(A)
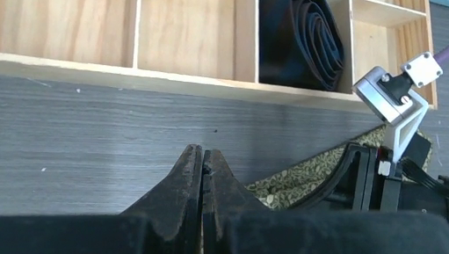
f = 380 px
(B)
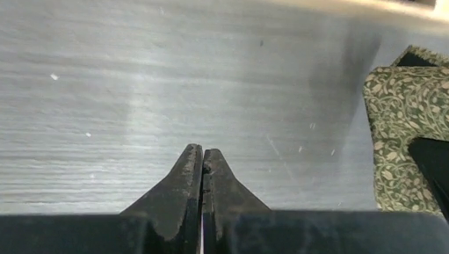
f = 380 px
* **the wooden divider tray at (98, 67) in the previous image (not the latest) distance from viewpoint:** 0.29 m
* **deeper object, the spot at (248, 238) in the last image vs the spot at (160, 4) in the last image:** the spot at (160, 4) in the last image
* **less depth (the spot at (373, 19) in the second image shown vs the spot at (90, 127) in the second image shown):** the spot at (90, 127) in the second image shown
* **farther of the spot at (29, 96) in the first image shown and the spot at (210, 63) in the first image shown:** the spot at (210, 63) in the first image shown
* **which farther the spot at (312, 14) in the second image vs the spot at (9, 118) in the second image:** the spot at (312, 14) in the second image
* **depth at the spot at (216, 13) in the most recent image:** 0.28 m
